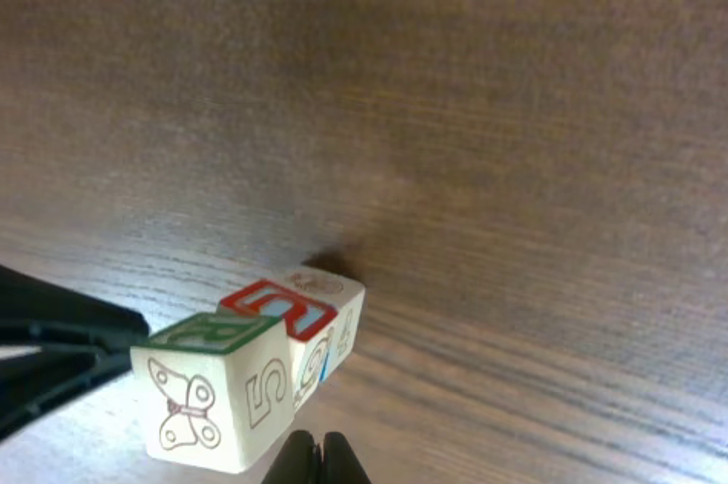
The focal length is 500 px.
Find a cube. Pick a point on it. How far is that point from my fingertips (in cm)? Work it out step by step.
Where the fingertips would meet: pixel (313, 456), depth ≈ 9.5 cm
Cube: pixel (212, 366), depth ≈ 11.3 cm
Ahead = object depth - fingertip depth = 11.3 - 9.5 = 1.8 cm
Right of the fingertips ≈ -2.3 cm
Down from the fingertips ≈ -1.4 cm
Total distance = sqrt(ahead^2 + right^2 + down^2) = sqrt(1.8^2 + (-2.3)^2 + (-1.4)^2) = 3.2 cm
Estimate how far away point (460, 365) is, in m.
0.18
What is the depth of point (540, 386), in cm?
17.4
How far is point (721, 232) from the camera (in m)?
0.14
